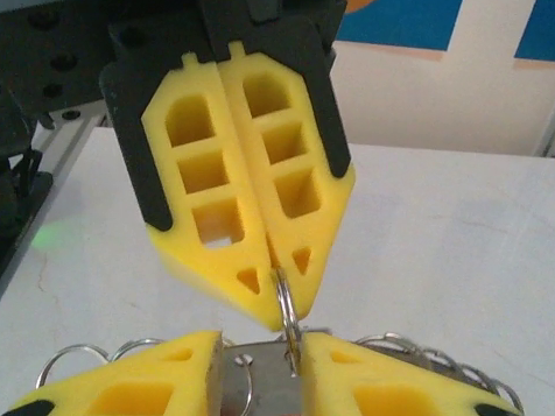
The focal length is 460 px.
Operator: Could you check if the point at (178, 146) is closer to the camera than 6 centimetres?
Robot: Nope.
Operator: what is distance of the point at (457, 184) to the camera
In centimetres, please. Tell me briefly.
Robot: The camera sees the point at (457, 184) at a depth of 59.6 centimetres.
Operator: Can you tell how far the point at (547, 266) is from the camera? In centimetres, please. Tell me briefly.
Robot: The range from the camera to the point at (547, 266) is 46.7 centimetres.
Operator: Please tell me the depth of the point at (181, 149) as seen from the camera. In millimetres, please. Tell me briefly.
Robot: The distance from the camera to the point at (181, 149) is 101 millimetres.
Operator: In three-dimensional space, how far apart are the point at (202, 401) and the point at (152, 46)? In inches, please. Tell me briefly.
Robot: Measured point to point, the point at (202, 401) and the point at (152, 46) are 3.0 inches apart.
